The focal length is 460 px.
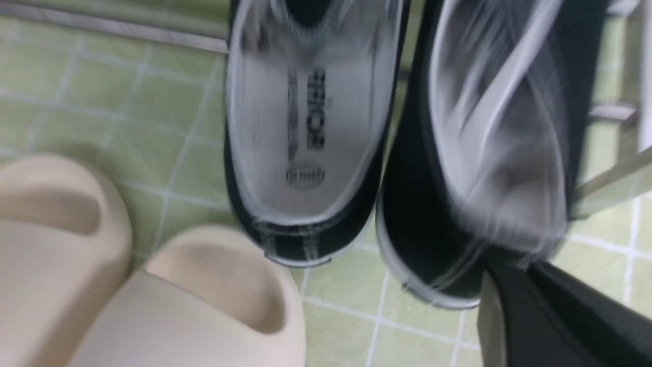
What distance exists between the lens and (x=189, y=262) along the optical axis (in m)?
0.262

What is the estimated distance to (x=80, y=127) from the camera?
0.966 feet

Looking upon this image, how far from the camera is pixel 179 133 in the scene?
295mm

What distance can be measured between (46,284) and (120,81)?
0.141 m

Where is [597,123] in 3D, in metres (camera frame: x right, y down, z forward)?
(0.177, -0.046, 0.315)

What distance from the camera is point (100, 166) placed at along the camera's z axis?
286mm

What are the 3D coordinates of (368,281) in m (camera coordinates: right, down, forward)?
(0.020, 0.056, 0.289)

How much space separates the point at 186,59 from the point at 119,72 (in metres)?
0.044

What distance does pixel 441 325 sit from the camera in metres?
0.282

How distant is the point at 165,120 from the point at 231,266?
10.6 centimetres

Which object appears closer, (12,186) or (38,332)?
(38,332)

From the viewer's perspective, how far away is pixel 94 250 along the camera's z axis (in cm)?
25.1

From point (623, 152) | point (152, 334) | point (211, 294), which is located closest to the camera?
point (152, 334)

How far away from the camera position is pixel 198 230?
265 mm

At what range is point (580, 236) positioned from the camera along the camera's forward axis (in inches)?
11.65

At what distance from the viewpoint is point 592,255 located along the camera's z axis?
29.3cm

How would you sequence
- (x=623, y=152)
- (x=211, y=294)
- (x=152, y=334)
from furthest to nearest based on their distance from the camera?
1. (x=623, y=152)
2. (x=211, y=294)
3. (x=152, y=334)

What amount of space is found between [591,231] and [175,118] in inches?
10.84

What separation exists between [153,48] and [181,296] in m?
0.183

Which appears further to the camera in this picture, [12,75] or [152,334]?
[12,75]

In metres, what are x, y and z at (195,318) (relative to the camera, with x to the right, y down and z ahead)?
(-0.069, 0.062, 0.226)

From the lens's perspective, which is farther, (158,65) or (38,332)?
(158,65)

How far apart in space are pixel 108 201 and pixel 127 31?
0.437ft
